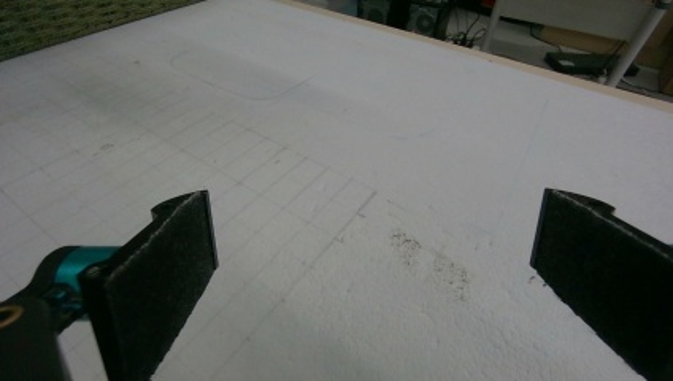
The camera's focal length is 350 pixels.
Of the spot at pixel (619, 202) and the spot at pixel (243, 321), the one sitting further away is the spot at pixel (619, 202).
In camera coordinates, the spot at pixel (119, 183) has a depth of 22.6 cm.
The distance from the camera to the spot at pixel (437, 26) is 161.2 cm.
The spot at pixel (96, 111) sits 28.6 cm from the camera.
Comparing the spot at pixel (362, 197) and the spot at pixel (572, 16), the smaller distance from the camera belongs to the spot at pixel (362, 197).
The 3D distance between the spot at pixel (437, 26) and the spot at pixel (362, 197) comes to 165.2 cm.
